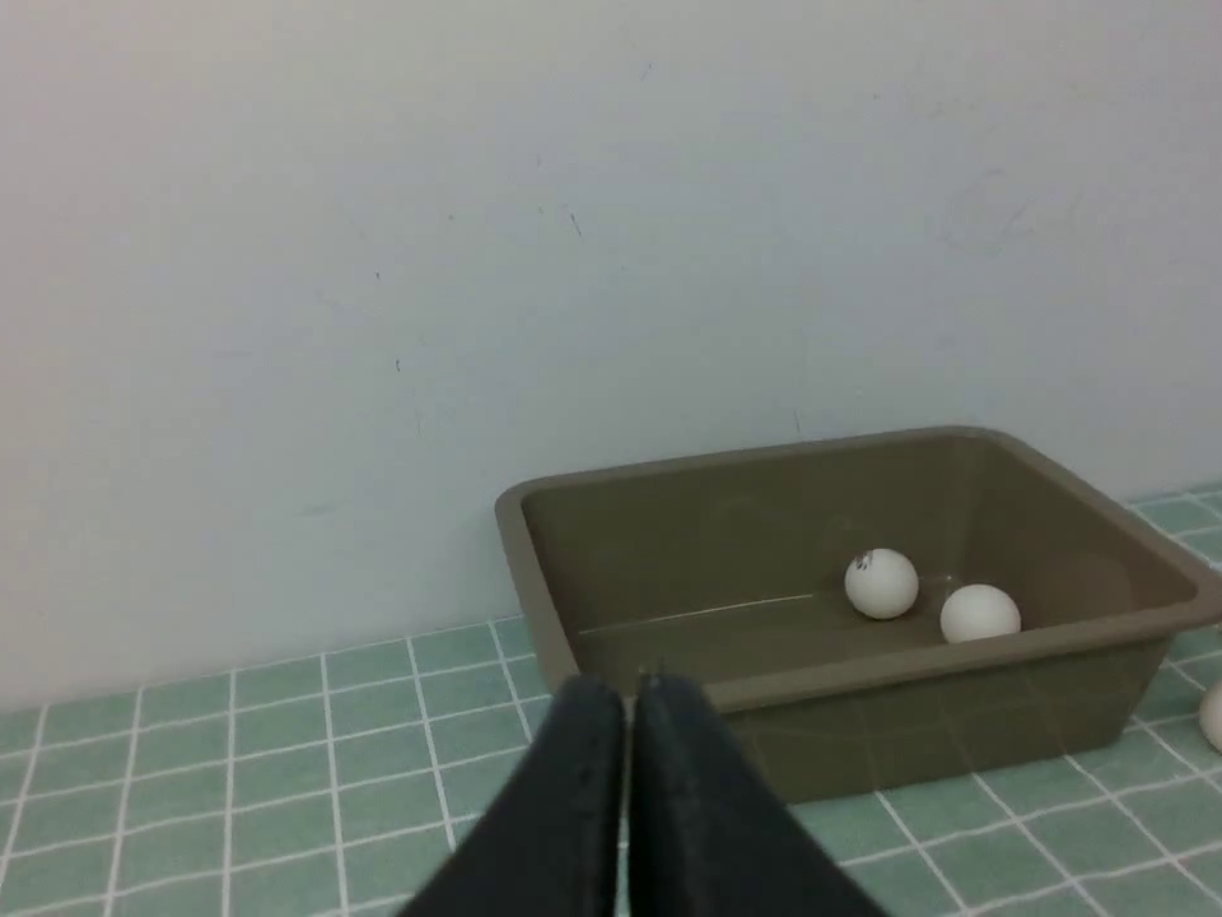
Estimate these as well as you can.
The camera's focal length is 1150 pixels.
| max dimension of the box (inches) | 12.1 |
